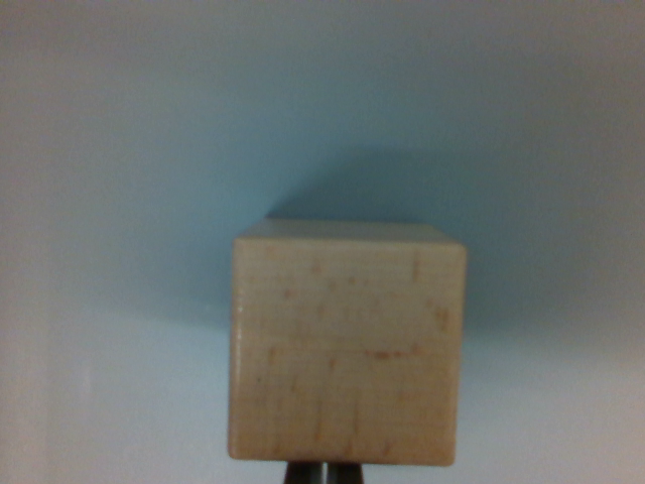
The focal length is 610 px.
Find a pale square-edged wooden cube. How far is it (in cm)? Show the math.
Location: (348, 308)
Edge pixels: (230, 338), (460, 345)
Apparent size = √((460 − 230)² + (345 − 338)²) = 230 px
Physical size ≈ 4.4 cm
Distance = focal length × physical size ÷ apparent size = 610 × 4.4 ÷ 230 = 11.7 cm
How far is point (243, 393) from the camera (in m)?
0.120
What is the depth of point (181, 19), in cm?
15.3
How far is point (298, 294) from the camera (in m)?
0.118
